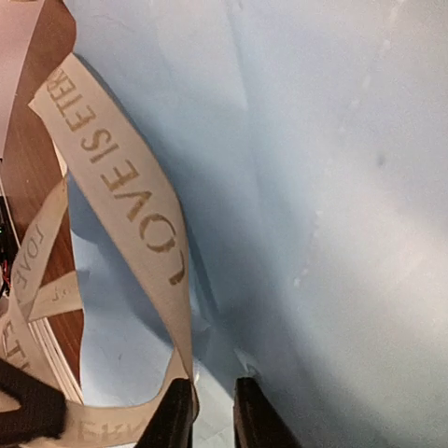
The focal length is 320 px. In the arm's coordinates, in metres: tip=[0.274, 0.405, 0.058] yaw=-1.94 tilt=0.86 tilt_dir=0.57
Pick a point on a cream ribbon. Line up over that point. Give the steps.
Cream ribbon: pixel (133, 196)
Going straight down, the gripper lands at: (283, 353)
Gap right in the picture ≈ -0.032 m
Gap up in the picture ≈ 0.065 m
Picture right, in the arm's axes = (cos(yaw), sin(yaw)) = (cos(-1.94), sin(-1.94)) = (-0.361, -0.933)
Picture up, in the arm's axes = (-sin(yaw), cos(yaw)) = (0.933, -0.361)
Move = gap right * picture right + gap up * picture up = -0.032 * (-0.361, -0.933) + 0.065 * (0.933, -0.361) = (0.072, 0.006) m
Goal = tip + move = (0.274, 0.405) + (0.072, 0.006) = (0.346, 0.411) m
Length of the move = sqrt(0.072^2 + 0.006^2) = 0.072 m
Lined up to begin with (within 0.02 m)? 0.072 >= 0.02, so no
